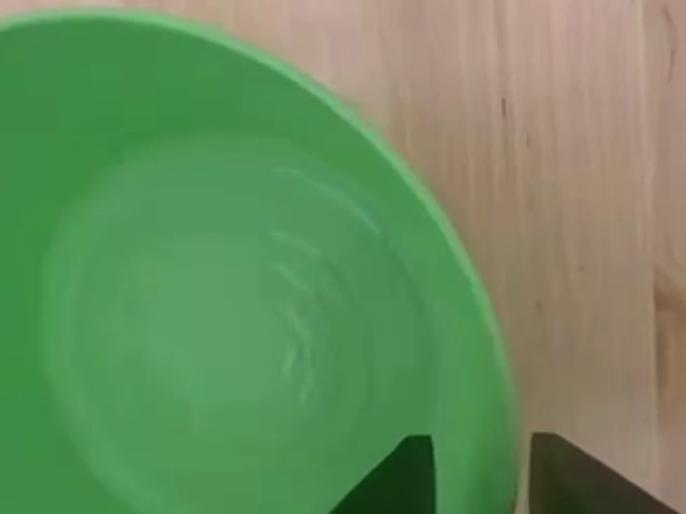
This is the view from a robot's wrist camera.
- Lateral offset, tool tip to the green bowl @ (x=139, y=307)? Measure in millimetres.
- Maybe 71 mm left.
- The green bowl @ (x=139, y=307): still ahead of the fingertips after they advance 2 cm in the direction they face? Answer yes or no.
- yes
